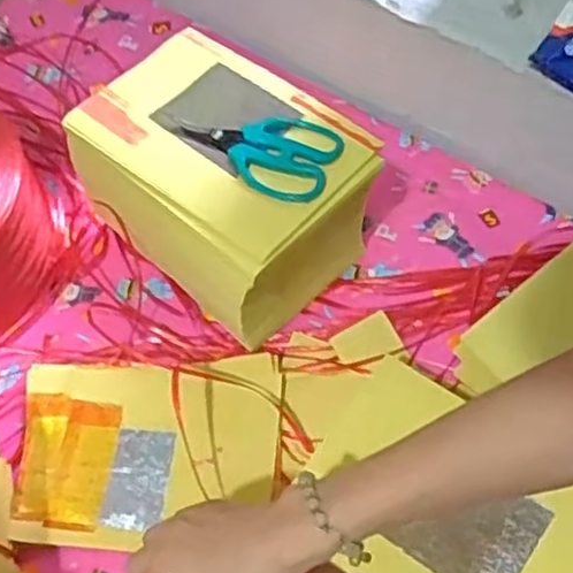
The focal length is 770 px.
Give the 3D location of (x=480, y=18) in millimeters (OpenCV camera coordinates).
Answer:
(184, -251, 741)

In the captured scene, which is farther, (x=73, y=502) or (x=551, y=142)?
(x=551, y=142)

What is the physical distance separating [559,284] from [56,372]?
1.503 ft

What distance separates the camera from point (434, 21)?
29.33 inches

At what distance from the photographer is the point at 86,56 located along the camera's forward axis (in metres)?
0.952

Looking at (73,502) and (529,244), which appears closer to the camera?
(73,502)

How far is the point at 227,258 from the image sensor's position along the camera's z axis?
1.997 feet

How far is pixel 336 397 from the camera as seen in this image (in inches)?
27.51

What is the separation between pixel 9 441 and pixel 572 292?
521mm

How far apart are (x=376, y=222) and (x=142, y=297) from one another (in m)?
0.249

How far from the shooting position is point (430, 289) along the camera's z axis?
2.455 ft

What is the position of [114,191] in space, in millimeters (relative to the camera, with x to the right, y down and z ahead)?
(-152, -83, 688)

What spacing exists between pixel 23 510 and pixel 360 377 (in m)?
0.314

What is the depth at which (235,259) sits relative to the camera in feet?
1.979

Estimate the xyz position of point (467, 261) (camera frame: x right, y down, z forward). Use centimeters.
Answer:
(17.8, -2.3, 76.0)

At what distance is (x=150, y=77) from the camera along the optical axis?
0.694 m

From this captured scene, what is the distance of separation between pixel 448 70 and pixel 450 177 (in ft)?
0.350

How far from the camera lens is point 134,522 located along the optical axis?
2.129ft

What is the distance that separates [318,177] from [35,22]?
1.802 feet

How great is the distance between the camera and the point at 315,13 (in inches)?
33.65
